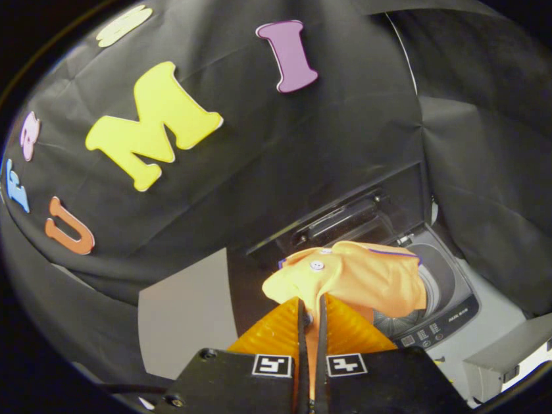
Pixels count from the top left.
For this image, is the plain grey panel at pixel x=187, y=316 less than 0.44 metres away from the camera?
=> yes
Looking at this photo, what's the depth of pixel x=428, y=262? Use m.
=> 0.391 metres
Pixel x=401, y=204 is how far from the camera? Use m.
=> 0.370 metres
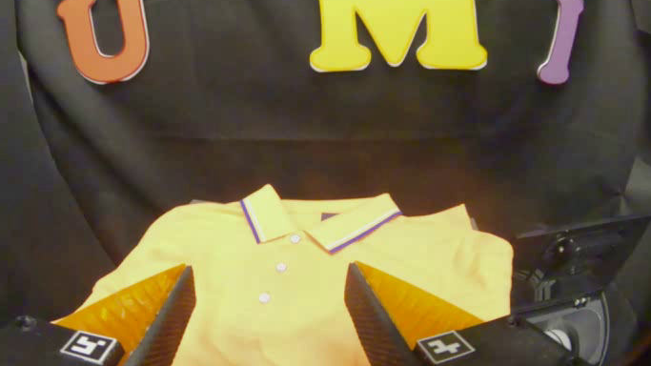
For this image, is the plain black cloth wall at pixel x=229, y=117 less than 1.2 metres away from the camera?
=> yes
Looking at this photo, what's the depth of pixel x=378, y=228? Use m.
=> 0.330 metres
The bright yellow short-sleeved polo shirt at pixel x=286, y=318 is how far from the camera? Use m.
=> 0.225 metres
